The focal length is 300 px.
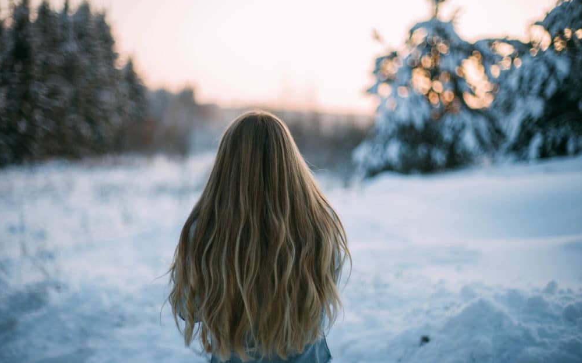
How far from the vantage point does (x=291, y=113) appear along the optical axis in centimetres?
3447

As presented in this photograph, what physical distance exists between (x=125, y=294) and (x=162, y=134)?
27227 mm

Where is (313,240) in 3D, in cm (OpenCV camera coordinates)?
(11, 29, 151)

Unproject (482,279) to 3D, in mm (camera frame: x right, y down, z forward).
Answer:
(2253, 1160, 3636)

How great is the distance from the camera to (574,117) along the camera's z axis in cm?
723

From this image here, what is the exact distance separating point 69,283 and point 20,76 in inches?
478

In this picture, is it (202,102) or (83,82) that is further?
(202,102)

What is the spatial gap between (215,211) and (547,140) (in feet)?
31.4

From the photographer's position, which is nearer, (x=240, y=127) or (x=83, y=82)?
(x=240, y=127)

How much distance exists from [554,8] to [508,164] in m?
5.32

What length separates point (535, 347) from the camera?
233 centimetres

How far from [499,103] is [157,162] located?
63.5ft

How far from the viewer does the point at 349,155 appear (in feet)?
70.2

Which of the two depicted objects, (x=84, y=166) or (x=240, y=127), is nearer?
(x=240, y=127)

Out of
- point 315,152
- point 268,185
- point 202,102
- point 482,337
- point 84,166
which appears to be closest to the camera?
point 268,185

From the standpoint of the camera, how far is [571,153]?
7565 millimetres

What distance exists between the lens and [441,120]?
10083mm

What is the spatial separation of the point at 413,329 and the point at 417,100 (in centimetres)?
857

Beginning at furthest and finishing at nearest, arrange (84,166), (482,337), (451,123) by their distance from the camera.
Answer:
(84,166)
(451,123)
(482,337)

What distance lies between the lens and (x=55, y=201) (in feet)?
29.0

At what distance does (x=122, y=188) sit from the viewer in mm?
11177

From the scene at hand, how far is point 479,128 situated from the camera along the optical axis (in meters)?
9.73

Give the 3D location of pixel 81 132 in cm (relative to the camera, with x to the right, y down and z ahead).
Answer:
(-1285, -298, 1828)
